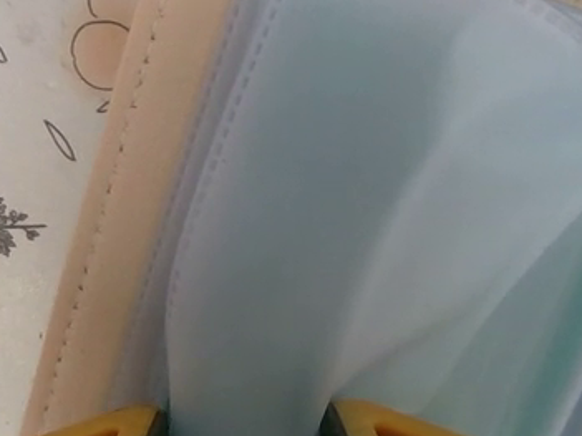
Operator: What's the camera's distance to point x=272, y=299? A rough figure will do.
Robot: Point x=272, y=299 sits about 0.09 m away.
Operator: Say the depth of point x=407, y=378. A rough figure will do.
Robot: Depth: 0.09 m.
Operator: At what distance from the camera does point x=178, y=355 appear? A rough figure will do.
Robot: Roughly 0.09 m from the viewpoint.
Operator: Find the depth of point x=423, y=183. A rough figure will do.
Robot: Looks like 0.09 m.
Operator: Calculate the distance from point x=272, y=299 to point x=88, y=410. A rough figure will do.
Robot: Straight line: 0.04 m.
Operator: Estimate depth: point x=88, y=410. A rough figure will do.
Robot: Roughly 0.10 m from the viewpoint.
